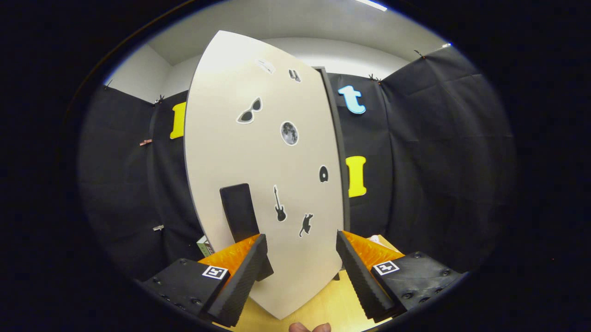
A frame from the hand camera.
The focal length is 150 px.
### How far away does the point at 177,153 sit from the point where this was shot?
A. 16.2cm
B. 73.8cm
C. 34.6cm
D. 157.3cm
B.

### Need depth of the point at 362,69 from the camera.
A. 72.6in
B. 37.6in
B.

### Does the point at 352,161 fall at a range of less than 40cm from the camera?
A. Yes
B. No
B.

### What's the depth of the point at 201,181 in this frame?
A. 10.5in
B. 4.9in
B.

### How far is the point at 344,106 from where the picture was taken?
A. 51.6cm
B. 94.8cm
B.

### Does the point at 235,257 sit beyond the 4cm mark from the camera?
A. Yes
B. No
A.

